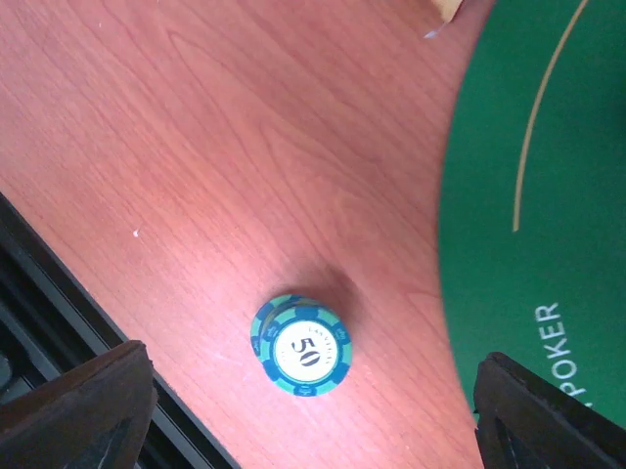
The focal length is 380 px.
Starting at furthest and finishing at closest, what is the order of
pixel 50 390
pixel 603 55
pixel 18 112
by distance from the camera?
pixel 18 112
pixel 603 55
pixel 50 390

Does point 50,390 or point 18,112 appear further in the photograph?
point 18,112

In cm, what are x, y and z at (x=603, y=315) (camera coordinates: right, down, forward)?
(13.8, 3.9, 18.0)

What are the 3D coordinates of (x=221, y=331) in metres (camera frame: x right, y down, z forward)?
(-0.047, 0.050, 0.195)

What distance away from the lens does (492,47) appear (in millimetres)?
178

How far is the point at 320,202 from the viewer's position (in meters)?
0.189

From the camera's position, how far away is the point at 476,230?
183 millimetres

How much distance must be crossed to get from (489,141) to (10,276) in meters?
0.254

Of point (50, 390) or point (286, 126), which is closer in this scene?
point (50, 390)

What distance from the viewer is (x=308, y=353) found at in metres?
0.165

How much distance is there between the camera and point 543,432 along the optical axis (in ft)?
0.225

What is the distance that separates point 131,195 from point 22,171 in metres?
0.060

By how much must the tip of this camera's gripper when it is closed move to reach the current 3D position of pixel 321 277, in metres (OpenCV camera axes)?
(0.003, -0.012, 0.095)

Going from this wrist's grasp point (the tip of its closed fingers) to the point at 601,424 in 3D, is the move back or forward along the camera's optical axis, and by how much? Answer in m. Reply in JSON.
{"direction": "back", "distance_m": 0.035}

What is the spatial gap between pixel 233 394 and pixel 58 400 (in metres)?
0.144

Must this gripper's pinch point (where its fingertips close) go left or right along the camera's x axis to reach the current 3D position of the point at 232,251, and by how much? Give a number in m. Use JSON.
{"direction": "left", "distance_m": 0.042}

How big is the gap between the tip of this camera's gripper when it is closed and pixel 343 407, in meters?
0.112

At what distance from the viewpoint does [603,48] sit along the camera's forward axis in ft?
0.574

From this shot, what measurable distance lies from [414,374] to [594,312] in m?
0.090

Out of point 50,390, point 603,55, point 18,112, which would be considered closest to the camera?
point 50,390

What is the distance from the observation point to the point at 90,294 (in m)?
0.198

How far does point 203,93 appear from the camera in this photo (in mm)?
190

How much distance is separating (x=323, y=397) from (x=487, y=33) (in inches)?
7.61

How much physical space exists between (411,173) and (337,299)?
7.1 cm

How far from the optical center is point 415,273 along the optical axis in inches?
7.38

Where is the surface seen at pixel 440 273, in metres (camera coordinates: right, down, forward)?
(0.061, 0.019, 0.185)

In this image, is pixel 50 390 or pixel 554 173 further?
pixel 554 173
